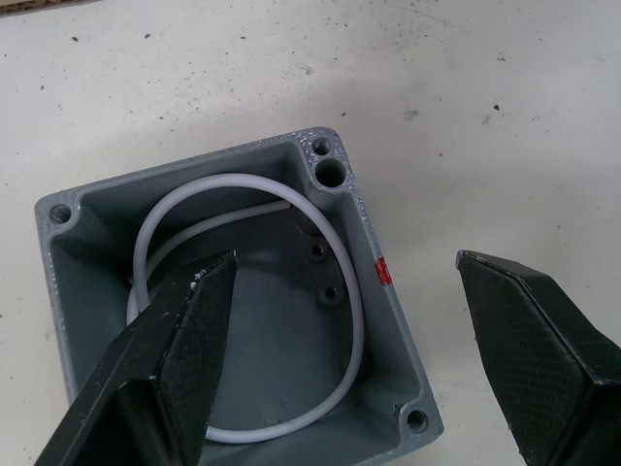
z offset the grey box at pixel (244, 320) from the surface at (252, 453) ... 0.9 inches.
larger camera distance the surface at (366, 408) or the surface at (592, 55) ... The surface at (592, 55).
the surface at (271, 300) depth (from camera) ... 4.7 inches.
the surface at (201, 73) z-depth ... 5.3 inches.
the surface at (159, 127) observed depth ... 5.0 inches.
